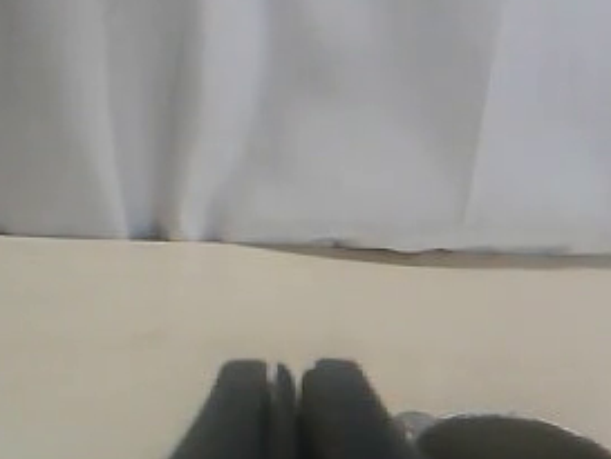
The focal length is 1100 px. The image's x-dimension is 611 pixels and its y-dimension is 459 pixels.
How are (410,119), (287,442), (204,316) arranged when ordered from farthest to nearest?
(410,119), (204,316), (287,442)

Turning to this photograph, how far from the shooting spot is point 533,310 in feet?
2.204

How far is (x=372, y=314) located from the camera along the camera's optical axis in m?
0.653

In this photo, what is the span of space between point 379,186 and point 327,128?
0.052m

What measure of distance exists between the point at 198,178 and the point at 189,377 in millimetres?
171

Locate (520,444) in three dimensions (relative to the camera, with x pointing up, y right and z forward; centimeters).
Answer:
(-8.0, 8.0, 41.4)

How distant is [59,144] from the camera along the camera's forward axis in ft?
2.284

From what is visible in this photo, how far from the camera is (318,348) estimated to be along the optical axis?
61.0cm

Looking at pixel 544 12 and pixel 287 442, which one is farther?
pixel 544 12

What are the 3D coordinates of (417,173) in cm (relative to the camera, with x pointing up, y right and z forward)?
(3.6, 7.2, 70.4)

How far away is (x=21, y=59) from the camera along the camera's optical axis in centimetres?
67.3

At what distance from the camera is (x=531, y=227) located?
28.67 inches

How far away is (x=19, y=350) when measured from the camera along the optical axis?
23.07 inches

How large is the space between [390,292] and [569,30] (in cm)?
19.6

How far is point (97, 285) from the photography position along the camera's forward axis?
2.165ft

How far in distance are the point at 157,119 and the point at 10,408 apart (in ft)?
0.755

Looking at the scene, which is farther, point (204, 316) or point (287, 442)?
point (204, 316)

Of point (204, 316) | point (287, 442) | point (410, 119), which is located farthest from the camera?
point (410, 119)

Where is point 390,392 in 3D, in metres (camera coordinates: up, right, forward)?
(-0.085, 0.044, 0.574)

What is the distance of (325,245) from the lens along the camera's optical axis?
0.731m

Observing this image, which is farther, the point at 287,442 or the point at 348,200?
the point at 348,200

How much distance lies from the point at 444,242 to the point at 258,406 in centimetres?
63.2

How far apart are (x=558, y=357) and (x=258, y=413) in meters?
0.545
